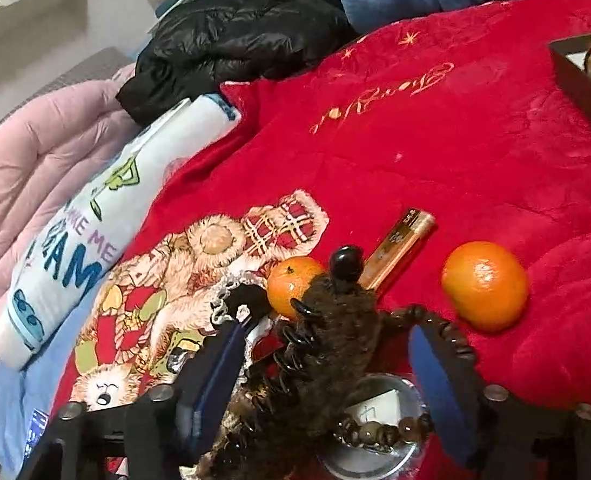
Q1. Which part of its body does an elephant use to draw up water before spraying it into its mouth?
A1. An elephant uses its trunk to draw up water.

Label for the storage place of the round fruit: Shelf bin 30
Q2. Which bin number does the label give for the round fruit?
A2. Bin 30

Q3. Can you see whether the spot at <369, 453> or the black jacket at <240, 37> is farther from the camera?
A3. The black jacket.

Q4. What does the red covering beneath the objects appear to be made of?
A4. Soft, quilted fabric

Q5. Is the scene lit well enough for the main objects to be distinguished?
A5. Yes, the scene is lit well enough for the main objects to be distinguished.

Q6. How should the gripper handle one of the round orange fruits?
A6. Gently, without squeezing it hard

